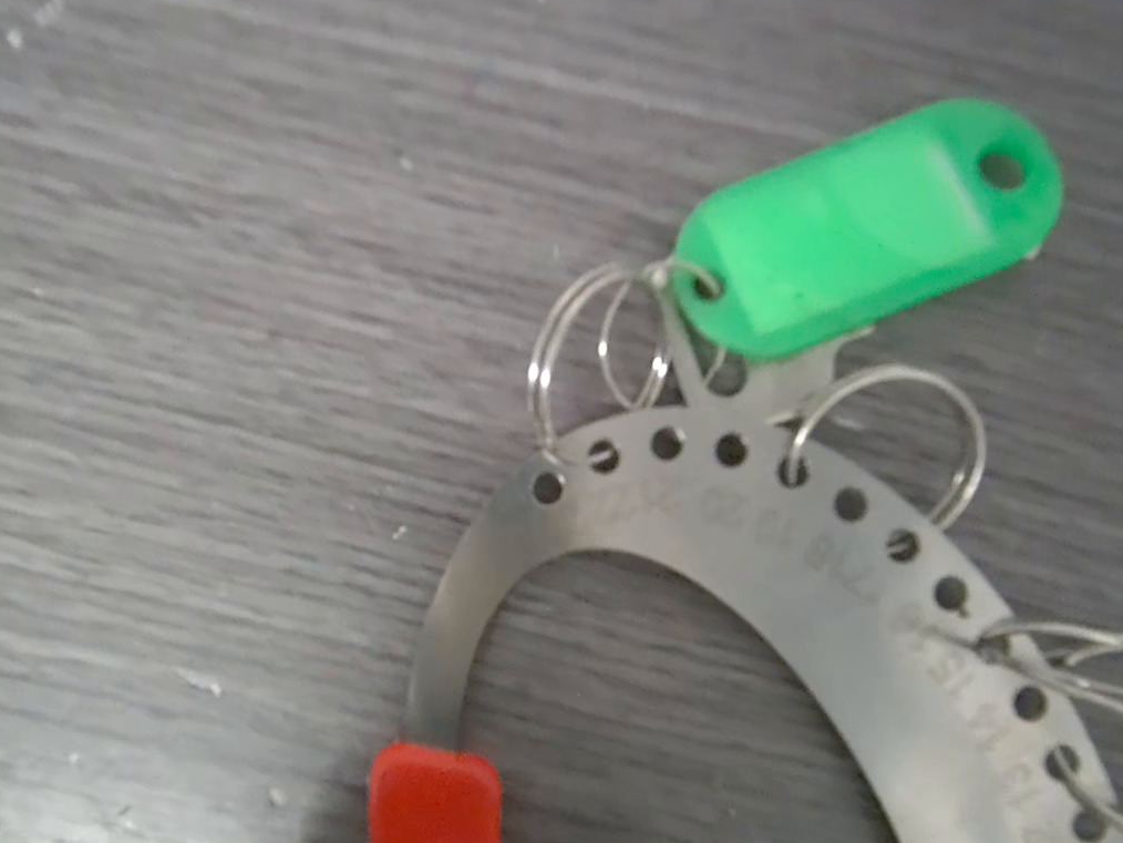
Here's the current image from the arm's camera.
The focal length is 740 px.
What's the actual width across the green key seen at (926, 203) in cm? -> ~2.2 centimetres
Okay, and how long is the green key seen at (926, 203) in cm? -> ~4.9 centimetres
Along the viewing direction, how far away is the green key seen at (926, 203) in cm? -> ~9.1 centimetres
